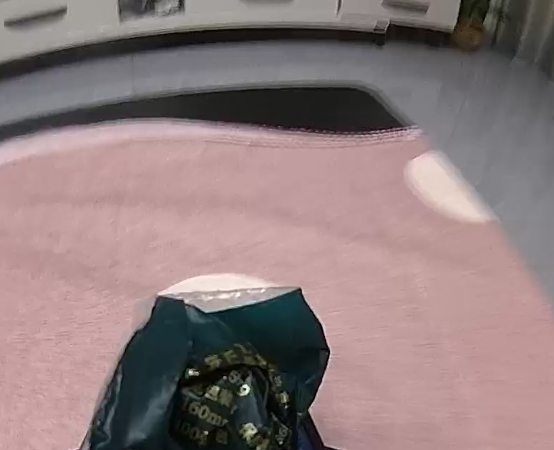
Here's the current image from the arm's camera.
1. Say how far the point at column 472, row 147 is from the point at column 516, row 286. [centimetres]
111.8
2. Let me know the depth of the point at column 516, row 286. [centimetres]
20.5
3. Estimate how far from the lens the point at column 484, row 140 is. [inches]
48.8
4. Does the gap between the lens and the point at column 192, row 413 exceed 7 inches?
no
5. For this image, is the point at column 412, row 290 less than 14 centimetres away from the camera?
no
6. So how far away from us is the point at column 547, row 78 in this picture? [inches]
75.9
